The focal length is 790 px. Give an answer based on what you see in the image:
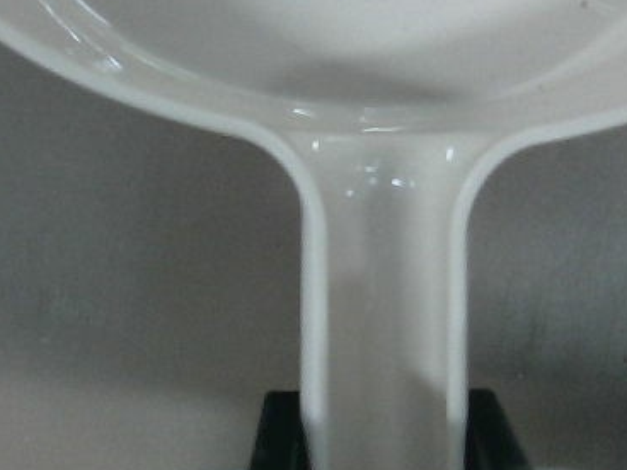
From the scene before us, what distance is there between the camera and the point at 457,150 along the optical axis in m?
0.14

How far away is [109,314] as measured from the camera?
0.679 ft

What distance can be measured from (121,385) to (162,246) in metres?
0.04

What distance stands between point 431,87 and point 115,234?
9.0cm

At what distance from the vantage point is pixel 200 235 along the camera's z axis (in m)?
0.21

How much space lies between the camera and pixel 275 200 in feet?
0.68

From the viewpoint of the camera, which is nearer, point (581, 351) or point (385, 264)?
point (385, 264)

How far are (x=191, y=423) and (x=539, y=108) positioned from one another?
0.387 feet

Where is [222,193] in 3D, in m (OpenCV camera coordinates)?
(-0.024, -0.011, 0.208)

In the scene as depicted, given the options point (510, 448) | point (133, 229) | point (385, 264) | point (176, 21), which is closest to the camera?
point (510, 448)

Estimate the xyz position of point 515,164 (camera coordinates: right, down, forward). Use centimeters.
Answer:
(5.4, -1.9, 21.0)

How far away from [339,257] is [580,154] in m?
0.10

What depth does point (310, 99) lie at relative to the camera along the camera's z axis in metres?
0.18

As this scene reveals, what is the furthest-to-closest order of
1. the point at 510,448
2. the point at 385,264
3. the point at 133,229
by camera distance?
the point at 133,229 → the point at 385,264 → the point at 510,448

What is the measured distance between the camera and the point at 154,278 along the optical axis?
20.7cm

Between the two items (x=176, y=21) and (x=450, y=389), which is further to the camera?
(x=176, y=21)

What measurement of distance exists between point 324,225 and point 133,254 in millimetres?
83

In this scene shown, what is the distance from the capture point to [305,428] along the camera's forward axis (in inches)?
5.39

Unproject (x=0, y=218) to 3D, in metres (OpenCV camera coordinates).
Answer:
(-0.082, -0.004, 0.207)

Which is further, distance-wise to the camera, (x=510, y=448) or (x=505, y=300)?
(x=505, y=300)

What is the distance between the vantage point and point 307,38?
185mm

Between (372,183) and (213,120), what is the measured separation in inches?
1.24

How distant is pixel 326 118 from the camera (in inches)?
6.42
